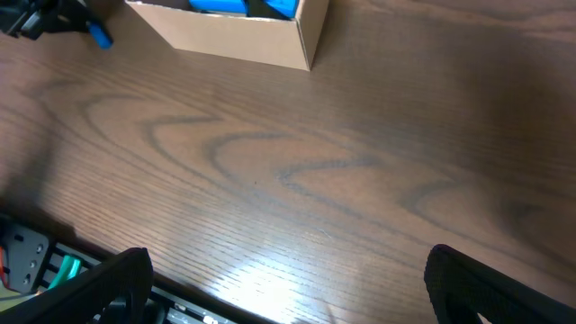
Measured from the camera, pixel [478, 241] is 291 millimetres away.
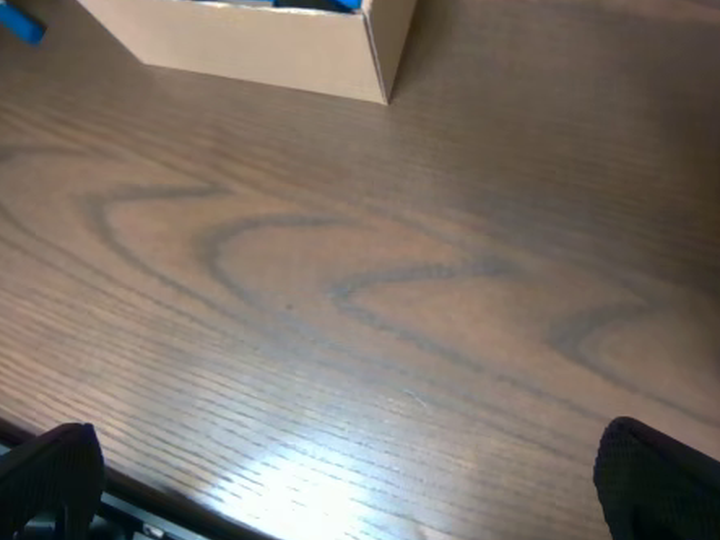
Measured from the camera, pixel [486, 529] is 303 millimetres away.
